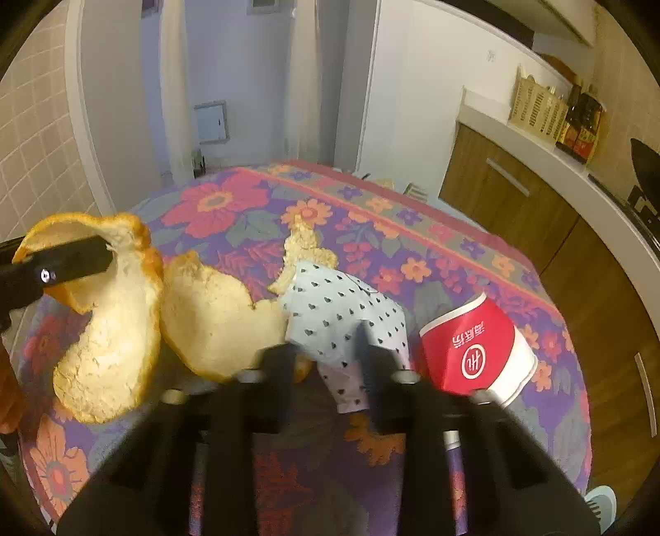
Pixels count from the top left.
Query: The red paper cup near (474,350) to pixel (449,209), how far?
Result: ~0.217m
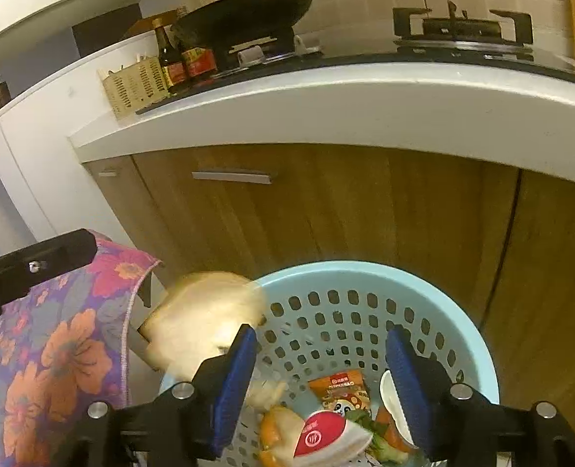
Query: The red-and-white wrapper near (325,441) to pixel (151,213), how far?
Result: ~0.587m
